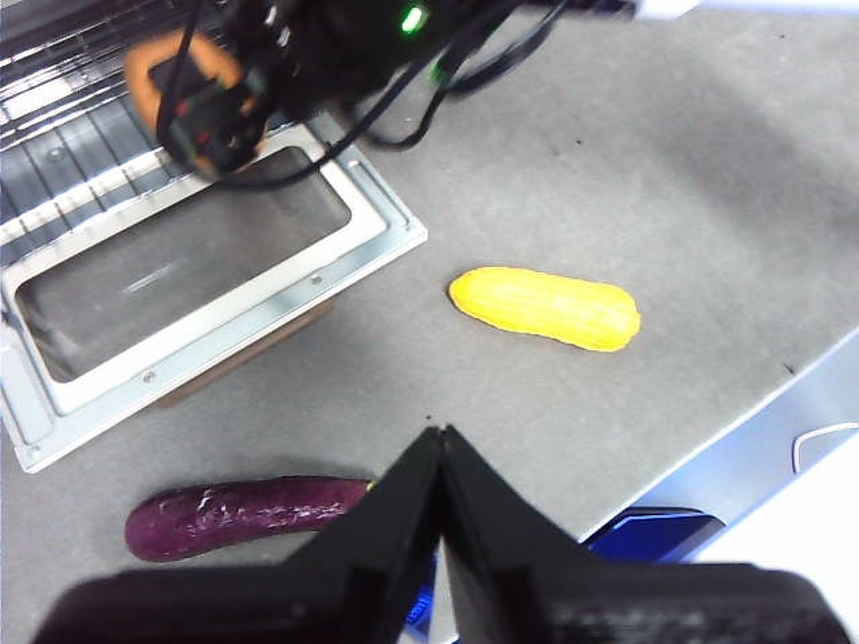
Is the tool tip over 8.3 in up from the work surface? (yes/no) yes
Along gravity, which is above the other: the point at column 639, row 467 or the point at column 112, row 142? The point at column 112, row 142 is higher.
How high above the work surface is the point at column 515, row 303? Its height is 1.4 in.
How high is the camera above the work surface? The camera is at 16.8 in.
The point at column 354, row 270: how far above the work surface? Its height is 2.0 in.
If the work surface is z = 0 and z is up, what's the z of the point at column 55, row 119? It's 1.5 in up.
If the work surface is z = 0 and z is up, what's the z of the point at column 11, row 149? It's 1.6 in up.
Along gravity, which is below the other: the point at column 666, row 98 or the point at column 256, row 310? It's the point at column 666, row 98.
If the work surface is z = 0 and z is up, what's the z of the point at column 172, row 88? It's 7.7 in up.
